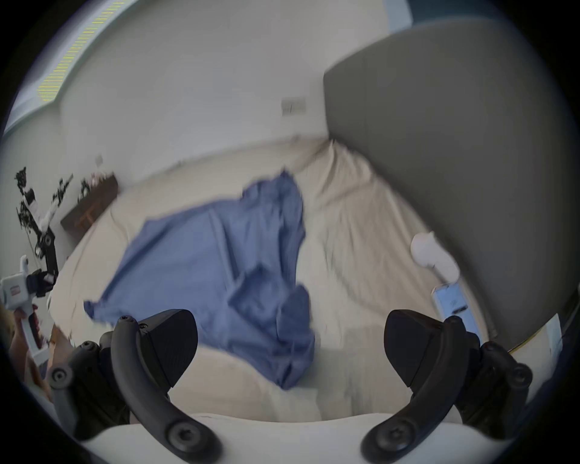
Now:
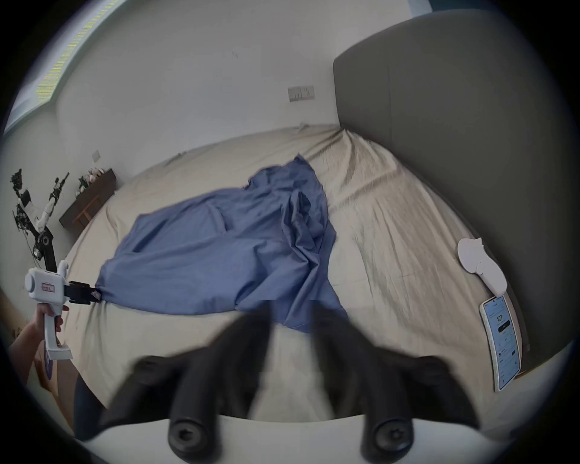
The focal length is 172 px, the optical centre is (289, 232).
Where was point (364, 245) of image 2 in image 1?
[327, 241]
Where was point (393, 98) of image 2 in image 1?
[369, 115]
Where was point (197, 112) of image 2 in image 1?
[197, 123]
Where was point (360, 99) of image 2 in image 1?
[345, 114]
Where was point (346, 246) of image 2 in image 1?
[313, 242]
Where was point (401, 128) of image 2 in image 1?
[375, 142]
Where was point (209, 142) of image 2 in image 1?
[208, 151]
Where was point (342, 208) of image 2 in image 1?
[315, 213]
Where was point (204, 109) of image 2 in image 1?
[203, 120]
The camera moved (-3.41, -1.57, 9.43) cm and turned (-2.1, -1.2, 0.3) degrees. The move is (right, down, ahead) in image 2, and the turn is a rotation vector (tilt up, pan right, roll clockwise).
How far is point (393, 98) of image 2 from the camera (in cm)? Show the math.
Same point in image 1: (369, 115)
Lens distortion: too large to triangulate
Depth ≈ 37.4 cm
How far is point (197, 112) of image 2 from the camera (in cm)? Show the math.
Same point in image 1: (197, 123)
Lens distortion: too large to triangulate
Depth ≈ 96.9 cm
